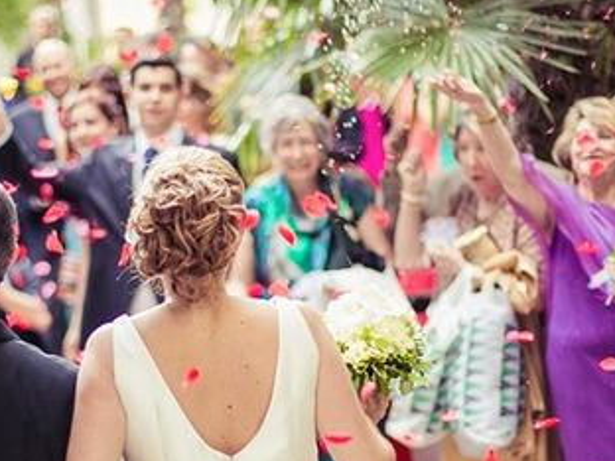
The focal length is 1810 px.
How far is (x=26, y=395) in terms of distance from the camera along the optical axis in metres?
3.84

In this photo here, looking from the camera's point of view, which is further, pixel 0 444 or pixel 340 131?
pixel 340 131

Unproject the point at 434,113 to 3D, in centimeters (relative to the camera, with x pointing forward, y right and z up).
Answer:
(721, 50, 47)

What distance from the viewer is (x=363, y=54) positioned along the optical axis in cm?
752

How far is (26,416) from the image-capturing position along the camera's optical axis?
3.83m

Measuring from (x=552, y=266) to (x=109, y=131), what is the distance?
2.79 metres

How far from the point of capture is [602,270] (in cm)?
648

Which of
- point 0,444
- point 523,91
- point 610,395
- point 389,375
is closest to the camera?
point 0,444

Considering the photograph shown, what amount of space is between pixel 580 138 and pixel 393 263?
163 centimetres

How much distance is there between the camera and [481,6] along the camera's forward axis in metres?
7.54

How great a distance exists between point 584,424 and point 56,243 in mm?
2891

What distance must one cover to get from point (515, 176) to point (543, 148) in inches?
53.6

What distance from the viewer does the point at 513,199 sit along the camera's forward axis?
6.61 m

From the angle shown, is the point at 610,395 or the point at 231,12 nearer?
the point at 610,395

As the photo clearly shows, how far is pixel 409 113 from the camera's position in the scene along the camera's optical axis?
795 centimetres

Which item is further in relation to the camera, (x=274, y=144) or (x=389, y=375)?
(x=274, y=144)

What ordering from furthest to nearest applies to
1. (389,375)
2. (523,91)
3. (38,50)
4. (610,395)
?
1. (38,50)
2. (523,91)
3. (610,395)
4. (389,375)

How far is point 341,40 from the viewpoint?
795cm

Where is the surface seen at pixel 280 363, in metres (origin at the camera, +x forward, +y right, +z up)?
(4.17, -0.06, -0.31)

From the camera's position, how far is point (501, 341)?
22.9ft

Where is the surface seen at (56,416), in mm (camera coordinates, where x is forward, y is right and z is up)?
(3889, -544, -404)

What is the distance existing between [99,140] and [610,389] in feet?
10.2

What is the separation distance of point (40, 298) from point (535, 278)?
3166 mm
